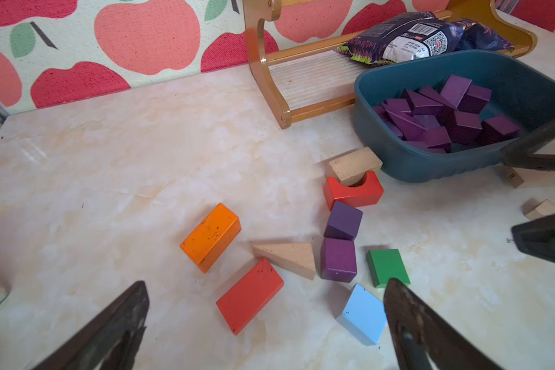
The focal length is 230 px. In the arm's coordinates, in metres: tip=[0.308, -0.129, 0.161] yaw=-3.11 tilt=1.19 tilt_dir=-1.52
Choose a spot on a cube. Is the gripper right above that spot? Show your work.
Cube: at (363, 319)
Where the gripper would land: (272, 336)
Offset right in the picture ≈ 0.074 m
Offset up in the picture ≈ 0.007 m
Picture right, in the arm's axes = (cos(yaw), sin(yaw)) = (cos(-3.11), sin(-3.11)) = (-1.000, -0.032)
Picture up, in the arm's axes = (-sin(yaw), cos(yaw)) = (0.032, -1.000)
Move = offset right × picture right + offset up × picture up = 0.074 × (-1.000, -0.032) + 0.007 × (0.032, -1.000) = (-0.074, -0.009) m
Goal = tip + move = (0.308, -0.129) + (-0.074, -0.009) = (0.234, -0.138) m
Distance to move = √((-0.074)² + (-0.009)²) = 0.075 m
Lined up (within 0.02 m)? 0.075 ≥ 0.02, so no
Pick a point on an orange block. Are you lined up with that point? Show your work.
Orange block: at (210, 238)
Where the gripper would land: (272, 336)
Offset right in the picture ≈ -0.061 m
Offset up in the picture ≈ 0.074 m
Picture right, in the arm's axes = (cos(yaw), sin(yaw)) = (cos(-3.11), sin(-3.11)) = (-1.000, -0.032)
Picture up, in the arm's axes = (-sin(yaw), cos(yaw)) = (0.032, -1.000)
Move = offset right × picture right + offset up × picture up = -0.061 × (-1.000, -0.032) + 0.074 × (0.032, -1.000) = (0.063, -0.072) m
Goal = tip + move = (0.308, -0.129) + (0.063, -0.072) = (0.371, -0.201) m
Distance to move = √(0.063² + (-0.072)²) = 0.096 m
Lined up (within 0.02 m)? 0.096 ≥ 0.02, so no
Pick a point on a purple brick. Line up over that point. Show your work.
Purple brick: at (337, 250)
Where the gripper would land: (272, 336)
Offset right in the picture ≈ 0.065 m
Offset up in the picture ≈ 0.060 m
Picture right, in the arm's axes = (cos(yaw), sin(yaw)) = (cos(-3.11), sin(-3.11)) = (-1.000, -0.032)
Picture up, in the arm's axes = (-sin(yaw), cos(yaw)) = (0.032, -1.000)
Move = offset right × picture right + offset up × picture up = 0.065 × (-1.000, -0.032) + 0.060 × (0.032, -1.000) = (-0.063, -0.062) m
Goal = tip + move = (0.308, -0.129) + (-0.063, -0.062) = (0.245, -0.191) m
Distance to move = √((-0.063)² + (-0.062)²) = 0.088 m
Already lined up (within 0.02 m)? 0.088 ≥ 0.02, so no
